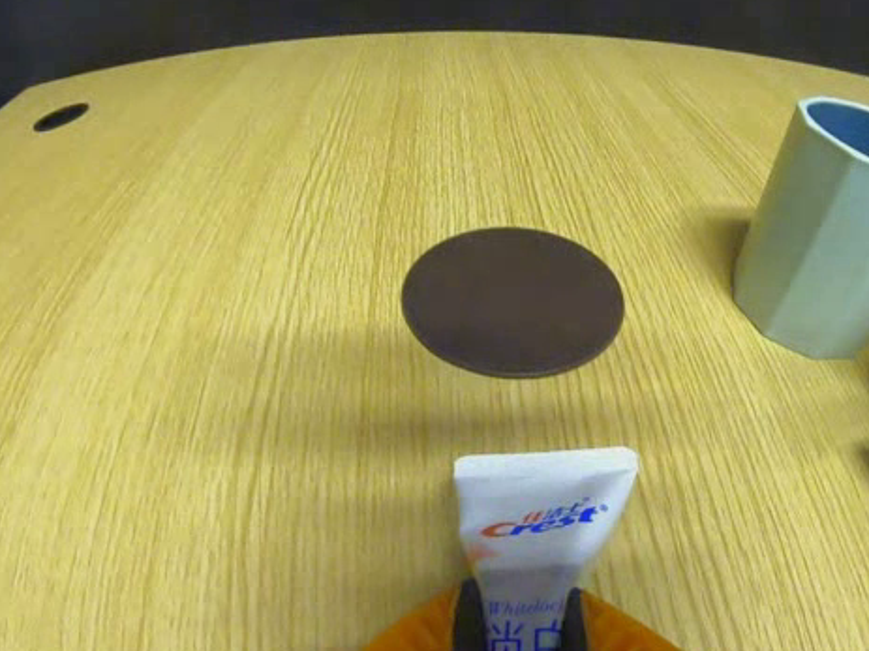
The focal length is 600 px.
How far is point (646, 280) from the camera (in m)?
0.294
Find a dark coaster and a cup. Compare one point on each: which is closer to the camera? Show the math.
Dark coaster: at (507, 291), depth ≈ 27.6 cm
Cup: at (866, 188), depth ≈ 19.8 cm
Comparison: 19.8 < 27.6
Closer: cup
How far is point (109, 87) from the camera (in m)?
0.454
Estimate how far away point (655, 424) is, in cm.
23.3
